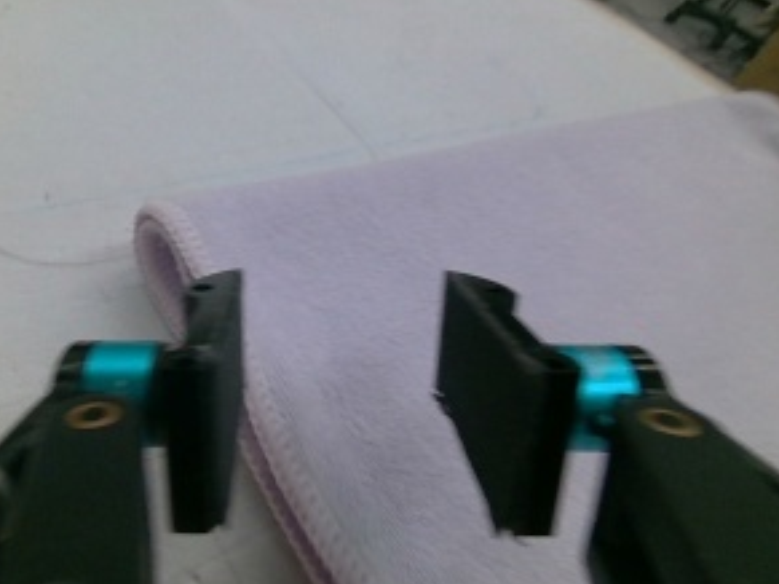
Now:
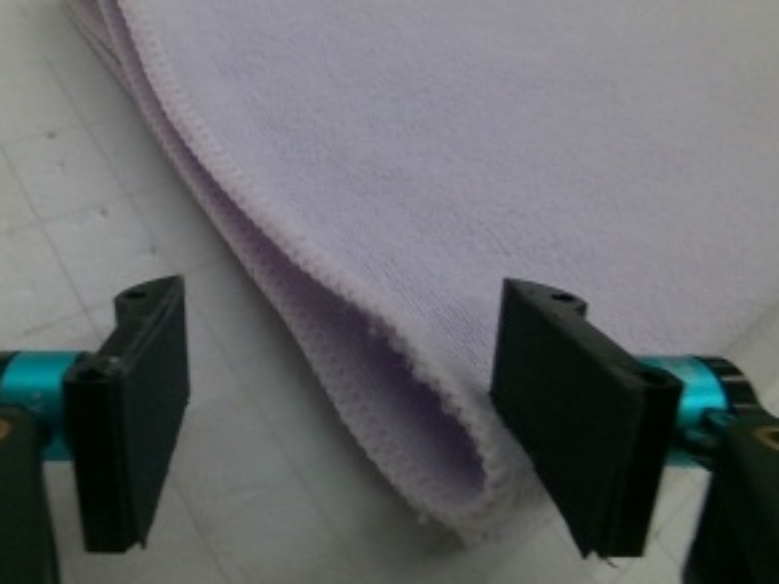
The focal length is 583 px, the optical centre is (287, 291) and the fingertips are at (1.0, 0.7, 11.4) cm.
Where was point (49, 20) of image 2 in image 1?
[131, 304]
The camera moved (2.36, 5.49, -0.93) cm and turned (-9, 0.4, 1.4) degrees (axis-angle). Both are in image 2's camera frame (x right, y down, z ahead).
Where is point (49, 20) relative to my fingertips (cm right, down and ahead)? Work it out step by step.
Same point in image 1: (131, 304)
Lens distortion: small
Without the rotation = (131, 304) rotated by (9, -0.4, -1.4) degrees = (125, 216)
Shift in y = 216 − 20 = 196 px
Pixels from centre = 216 − 291 = -75 px
Depth = (focal length × move down − pixels from centre × move ahead) / shift = (583 × 5.49 − (-75) × (-0.93)) / 196 = (3200.67 − 69.75) / 196 = 3130.92 / 196 = 16.0 cm
Right of the camera = (x − centre x) × depth / focal length = (49 − 287) × 16.0 / 583 = -6.5 cm
Down from the camera = (y − centre y) × depth / focal length = (20 − 291) × 16.0 / 583 = -7.4 cm
From the fingertips = (right, down, depth) − fingertips = (-6.5, -7.4, 16.0) − (1.0, 0.7, 11.4) = (-7.5, -8.1, 4.6) cm
Between the fingers? no
